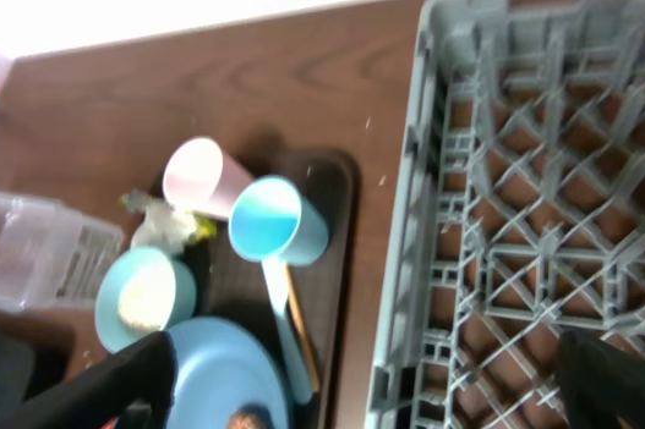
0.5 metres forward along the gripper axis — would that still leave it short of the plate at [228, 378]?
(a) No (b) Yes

a

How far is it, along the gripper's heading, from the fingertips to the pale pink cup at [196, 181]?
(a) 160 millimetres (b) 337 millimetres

b

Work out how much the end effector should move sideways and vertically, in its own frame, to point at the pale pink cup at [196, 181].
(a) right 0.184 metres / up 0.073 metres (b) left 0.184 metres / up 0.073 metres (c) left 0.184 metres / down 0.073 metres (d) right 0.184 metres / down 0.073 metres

c

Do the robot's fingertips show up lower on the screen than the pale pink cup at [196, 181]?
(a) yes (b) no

a

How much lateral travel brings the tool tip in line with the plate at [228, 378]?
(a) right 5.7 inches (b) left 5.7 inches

b

